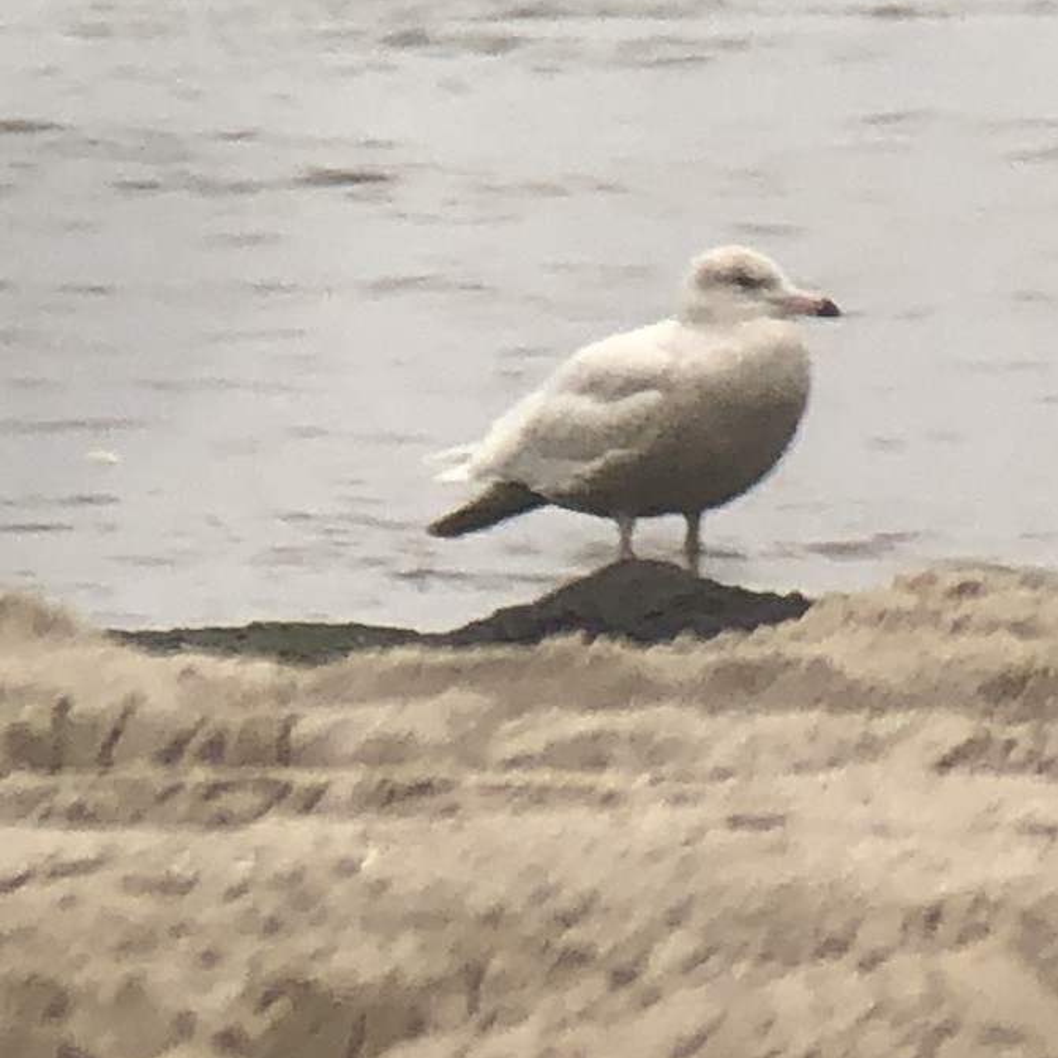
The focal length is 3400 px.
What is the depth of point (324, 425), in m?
4.696
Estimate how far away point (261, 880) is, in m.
3.566
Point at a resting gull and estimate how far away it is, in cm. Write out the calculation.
Pixel: (652, 409)
Edges: (436, 536), (834, 308)
Span in the image = sqrt((834 - 436)**2 + (536 - 308)**2) = 459 px
Real span ~ 60.0 cm
Depth = focal length * real span / span in the image = 3400 * 60.0 / 459 = 444.4 cm
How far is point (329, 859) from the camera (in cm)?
359.9
